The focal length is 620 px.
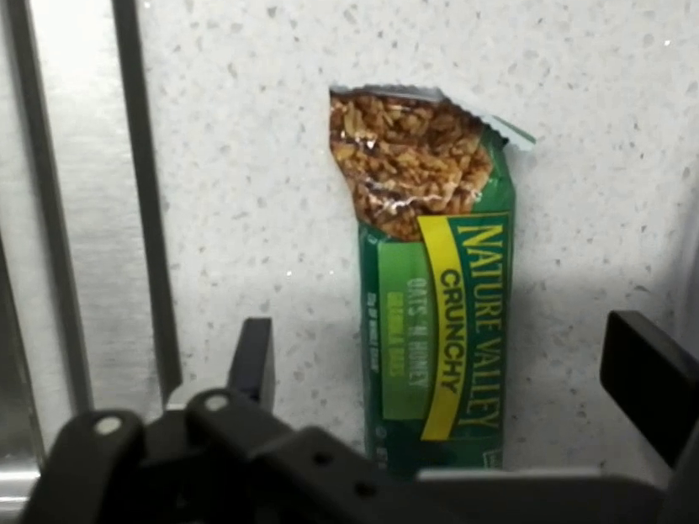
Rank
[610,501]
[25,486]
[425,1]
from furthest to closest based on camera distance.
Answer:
[25,486], [425,1], [610,501]

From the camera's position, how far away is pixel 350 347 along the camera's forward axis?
19.8 cm

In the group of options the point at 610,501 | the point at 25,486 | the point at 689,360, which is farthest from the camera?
the point at 25,486

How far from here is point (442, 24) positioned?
17.7cm

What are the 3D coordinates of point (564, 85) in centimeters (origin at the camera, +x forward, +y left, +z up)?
(18.2, -6.2, 5.1)

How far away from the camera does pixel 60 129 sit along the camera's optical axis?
0.582 ft

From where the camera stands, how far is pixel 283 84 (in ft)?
0.585

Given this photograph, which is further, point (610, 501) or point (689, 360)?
point (689, 360)

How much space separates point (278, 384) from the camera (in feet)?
0.656

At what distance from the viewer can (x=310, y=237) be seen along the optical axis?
189mm

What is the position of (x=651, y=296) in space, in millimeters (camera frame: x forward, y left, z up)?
(197, -94, -11)

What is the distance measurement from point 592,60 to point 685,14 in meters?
0.028

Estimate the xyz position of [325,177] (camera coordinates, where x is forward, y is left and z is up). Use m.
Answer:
(0.185, 0.007, 0.025)

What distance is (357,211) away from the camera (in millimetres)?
173

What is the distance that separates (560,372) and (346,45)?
122mm

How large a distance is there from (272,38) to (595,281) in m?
0.122

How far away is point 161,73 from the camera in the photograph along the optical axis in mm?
177

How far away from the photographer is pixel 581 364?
0.202m

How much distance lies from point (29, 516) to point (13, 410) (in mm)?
254

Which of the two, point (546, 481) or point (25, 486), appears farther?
point (25, 486)

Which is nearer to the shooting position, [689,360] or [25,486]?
[689,360]

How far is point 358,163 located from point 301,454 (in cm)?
9.8

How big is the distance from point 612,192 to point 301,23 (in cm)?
10.5
